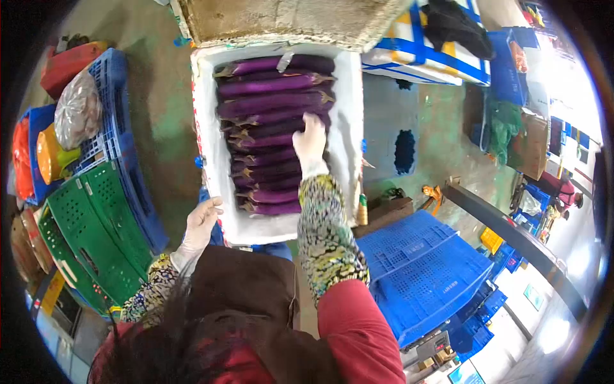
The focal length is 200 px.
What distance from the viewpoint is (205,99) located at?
41.0 centimetres

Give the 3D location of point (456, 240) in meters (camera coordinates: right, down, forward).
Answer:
(0.795, 0.245, 0.808)

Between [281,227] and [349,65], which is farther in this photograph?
[281,227]

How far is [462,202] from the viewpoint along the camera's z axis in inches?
44.57

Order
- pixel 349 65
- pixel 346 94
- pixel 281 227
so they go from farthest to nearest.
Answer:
pixel 281 227
pixel 346 94
pixel 349 65

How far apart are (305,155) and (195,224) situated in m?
0.283

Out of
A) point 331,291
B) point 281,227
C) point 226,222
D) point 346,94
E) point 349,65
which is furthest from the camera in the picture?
point 281,227

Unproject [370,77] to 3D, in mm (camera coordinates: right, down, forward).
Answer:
(288, -543, 752)

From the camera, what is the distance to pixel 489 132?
1.125 metres

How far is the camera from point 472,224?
1.947 meters

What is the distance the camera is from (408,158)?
3.214 ft

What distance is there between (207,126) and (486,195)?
2877mm

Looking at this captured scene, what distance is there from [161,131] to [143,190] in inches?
12.57

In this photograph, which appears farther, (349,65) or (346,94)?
(346,94)

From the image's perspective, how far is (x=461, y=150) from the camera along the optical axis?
49.20 inches

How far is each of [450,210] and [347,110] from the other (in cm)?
160.6

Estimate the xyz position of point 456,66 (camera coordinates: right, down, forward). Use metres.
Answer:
(0.484, -0.420, 0.394)

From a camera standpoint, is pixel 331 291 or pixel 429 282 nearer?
pixel 331 291

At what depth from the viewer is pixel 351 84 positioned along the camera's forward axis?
46.2 cm

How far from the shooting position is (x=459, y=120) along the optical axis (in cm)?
120.1

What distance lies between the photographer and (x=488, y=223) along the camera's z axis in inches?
36.84

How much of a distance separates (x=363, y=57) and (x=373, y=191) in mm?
839

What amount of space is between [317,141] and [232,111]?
0.299 m
